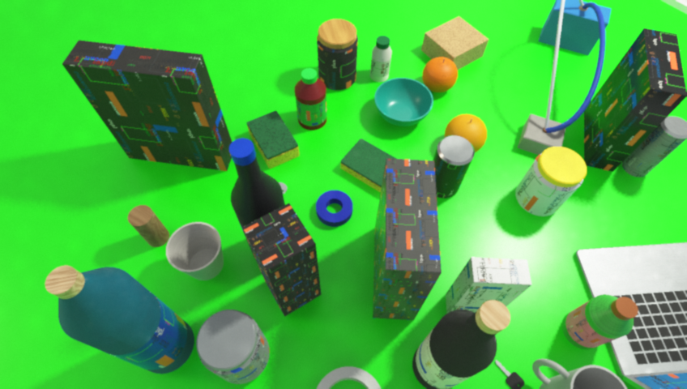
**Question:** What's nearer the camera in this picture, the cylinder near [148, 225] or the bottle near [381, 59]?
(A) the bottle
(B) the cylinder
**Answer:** B

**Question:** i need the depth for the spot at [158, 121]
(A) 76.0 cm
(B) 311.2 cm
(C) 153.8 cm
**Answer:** A

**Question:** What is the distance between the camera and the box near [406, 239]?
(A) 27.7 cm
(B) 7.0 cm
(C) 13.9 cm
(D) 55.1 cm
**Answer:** D

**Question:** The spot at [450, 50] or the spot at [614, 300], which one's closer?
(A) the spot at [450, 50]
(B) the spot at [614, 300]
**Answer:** B

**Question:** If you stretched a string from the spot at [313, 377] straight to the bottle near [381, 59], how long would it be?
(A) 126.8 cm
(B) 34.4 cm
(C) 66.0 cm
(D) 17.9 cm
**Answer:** C

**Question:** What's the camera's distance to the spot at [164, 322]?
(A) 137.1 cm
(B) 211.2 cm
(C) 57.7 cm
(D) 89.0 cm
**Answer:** C

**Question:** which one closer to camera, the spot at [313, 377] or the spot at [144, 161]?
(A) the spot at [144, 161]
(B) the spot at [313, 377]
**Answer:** B

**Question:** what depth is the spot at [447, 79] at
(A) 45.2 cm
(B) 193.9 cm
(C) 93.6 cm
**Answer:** C

